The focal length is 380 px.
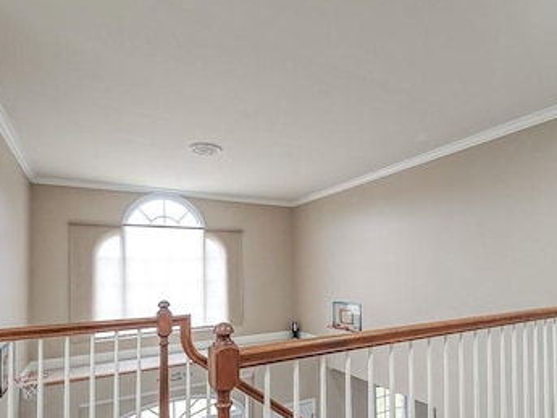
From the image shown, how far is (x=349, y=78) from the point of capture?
2457 mm

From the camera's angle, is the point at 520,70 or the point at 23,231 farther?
the point at 23,231

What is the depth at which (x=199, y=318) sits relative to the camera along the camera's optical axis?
5.20 metres

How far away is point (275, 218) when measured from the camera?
19.6ft

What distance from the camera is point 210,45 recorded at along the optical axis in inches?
83.6

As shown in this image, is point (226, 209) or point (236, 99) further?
point (226, 209)

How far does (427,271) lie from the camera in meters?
3.79

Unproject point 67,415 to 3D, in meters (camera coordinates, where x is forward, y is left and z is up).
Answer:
(1.83, 1.06, -1.05)

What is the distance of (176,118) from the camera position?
9.86 feet

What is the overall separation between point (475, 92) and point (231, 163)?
2.33 metres

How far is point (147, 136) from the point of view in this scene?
3.35 m

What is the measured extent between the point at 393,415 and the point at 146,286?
4045 mm

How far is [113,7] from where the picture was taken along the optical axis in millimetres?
1843

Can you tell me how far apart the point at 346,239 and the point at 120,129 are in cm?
292

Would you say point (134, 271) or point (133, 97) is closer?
point (133, 97)

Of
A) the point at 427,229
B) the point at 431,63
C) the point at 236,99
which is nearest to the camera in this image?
the point at 431,63

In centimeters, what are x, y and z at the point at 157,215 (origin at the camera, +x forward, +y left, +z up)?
(518, 161, -13)

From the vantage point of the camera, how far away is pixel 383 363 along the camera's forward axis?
3.94m

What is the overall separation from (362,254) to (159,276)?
2.66 metres

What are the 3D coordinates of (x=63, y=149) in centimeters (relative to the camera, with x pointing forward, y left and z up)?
(364, 194, 50)

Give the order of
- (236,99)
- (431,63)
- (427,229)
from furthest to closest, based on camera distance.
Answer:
(427,229) > (236,99) > (431,63)

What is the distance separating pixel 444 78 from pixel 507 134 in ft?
3.76

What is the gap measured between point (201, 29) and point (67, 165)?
283 centimetres
